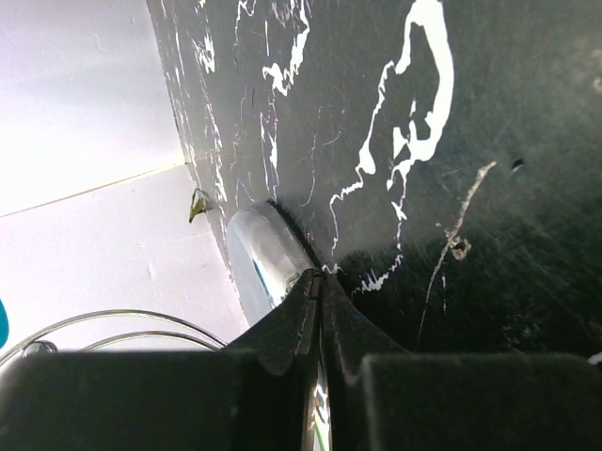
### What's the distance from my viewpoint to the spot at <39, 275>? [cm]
Approximately 61 cm.

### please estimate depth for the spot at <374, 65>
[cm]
Approximately 8 cm.

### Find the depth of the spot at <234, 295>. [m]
Approximately 0.62 m.

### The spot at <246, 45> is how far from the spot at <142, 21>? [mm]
Approximately 378 mm.

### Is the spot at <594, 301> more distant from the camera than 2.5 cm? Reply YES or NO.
YES.

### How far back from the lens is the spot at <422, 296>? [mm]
Approximately 91 mm.

